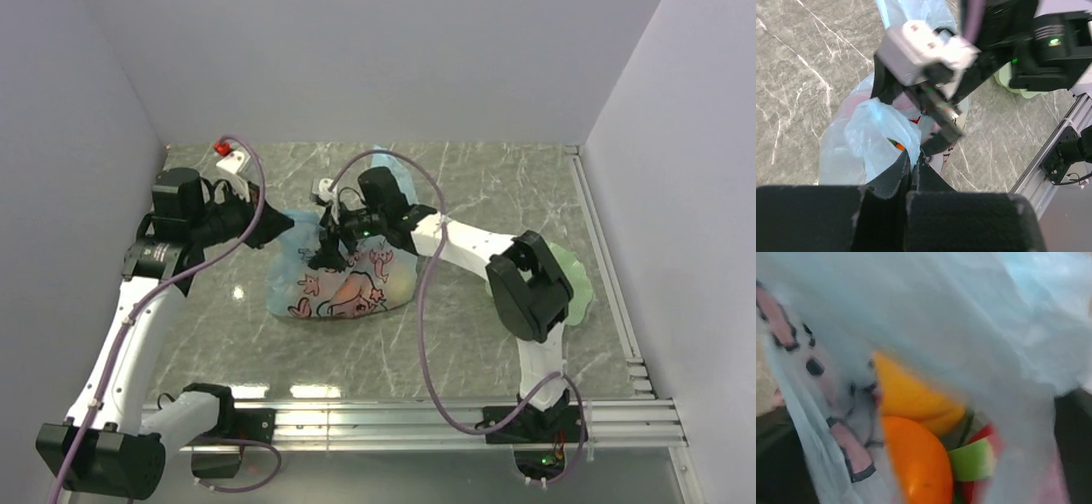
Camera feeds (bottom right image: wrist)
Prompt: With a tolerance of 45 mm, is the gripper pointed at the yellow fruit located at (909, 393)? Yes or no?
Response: no

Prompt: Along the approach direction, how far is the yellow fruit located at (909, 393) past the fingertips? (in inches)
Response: The yellow fruit located at (909, 393): 1.1 in.

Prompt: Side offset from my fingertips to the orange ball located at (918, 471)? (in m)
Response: For the orange ball located at (918, 471): 0.020 m to the left.

